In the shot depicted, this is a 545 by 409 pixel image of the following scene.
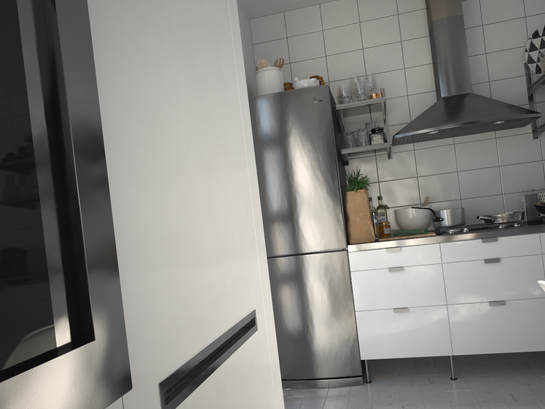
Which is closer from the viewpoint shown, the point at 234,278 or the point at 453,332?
the point at 234,278

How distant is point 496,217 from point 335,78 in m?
1.50

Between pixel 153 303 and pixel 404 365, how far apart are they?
2.81 meters

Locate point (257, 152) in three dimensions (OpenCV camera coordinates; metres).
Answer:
(-0.09, -0.43, 2.89)

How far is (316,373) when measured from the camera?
2.83m

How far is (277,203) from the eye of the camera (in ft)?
9.40

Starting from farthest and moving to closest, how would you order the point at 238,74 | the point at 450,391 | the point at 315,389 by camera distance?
the point at 315,389, the point at 450,391, the point at 238,74

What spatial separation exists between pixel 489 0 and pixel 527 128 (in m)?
0.91

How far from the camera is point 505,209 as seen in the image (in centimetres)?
320

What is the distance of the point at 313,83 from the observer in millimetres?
2926

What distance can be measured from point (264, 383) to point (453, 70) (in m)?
2.70

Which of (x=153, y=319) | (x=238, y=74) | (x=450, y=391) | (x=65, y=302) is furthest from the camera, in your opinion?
(x=450, y=391)

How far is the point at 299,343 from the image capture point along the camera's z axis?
2.85 m

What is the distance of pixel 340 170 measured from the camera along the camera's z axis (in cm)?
302

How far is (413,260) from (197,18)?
7.08 ft

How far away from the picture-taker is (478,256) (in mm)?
2637

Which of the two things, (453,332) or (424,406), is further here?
(453,332)

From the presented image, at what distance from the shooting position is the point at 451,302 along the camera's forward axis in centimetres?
267

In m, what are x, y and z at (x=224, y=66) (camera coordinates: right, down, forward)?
(-0.10, -0.33, 1.01)

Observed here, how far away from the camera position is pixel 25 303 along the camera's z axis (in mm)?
383

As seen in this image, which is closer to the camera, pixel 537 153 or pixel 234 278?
pixel 234 278

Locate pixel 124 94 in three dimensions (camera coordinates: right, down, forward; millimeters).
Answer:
(-181, -157, 577)

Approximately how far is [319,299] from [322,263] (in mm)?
215
